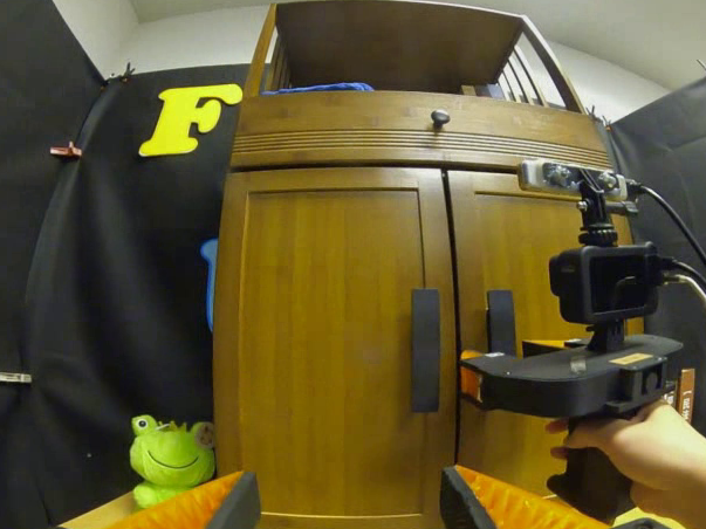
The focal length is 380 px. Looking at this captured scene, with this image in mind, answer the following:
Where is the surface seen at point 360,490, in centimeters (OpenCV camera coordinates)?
(1.1, 31.0, 37.7)

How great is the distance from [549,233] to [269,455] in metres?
0.471

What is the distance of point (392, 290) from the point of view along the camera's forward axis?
427 millimetres

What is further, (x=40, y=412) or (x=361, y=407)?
(x=40, y=412)

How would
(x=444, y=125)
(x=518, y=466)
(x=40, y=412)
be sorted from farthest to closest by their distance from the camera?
(x=40, y=412)
(x=444, y=125)
(x=518, y=466)

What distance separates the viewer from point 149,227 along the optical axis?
2.921ft

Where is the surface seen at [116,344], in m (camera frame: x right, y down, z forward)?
(-0.607, 0.220, 0.802)

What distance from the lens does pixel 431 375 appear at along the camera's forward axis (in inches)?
14.46

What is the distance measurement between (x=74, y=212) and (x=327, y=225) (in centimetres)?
85.7

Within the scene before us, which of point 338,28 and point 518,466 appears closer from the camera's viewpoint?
point 518,466

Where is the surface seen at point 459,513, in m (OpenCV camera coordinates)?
(0.041, 0.102, 0.105)

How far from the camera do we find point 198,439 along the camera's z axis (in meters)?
0.487

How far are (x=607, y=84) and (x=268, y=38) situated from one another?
6.313 ft

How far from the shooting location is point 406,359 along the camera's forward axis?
40.8 centimetres

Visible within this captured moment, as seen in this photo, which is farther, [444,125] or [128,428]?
[128,428]

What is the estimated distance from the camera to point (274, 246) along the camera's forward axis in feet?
1.443

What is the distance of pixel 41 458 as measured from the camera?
1.949 ft

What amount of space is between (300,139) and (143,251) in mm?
632

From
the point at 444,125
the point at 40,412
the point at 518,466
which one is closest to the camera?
the point at 518,466

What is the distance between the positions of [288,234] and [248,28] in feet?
4.714

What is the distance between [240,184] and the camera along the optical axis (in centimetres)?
45.7

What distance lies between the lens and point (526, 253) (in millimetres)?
433

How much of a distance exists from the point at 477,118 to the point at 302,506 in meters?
0.646
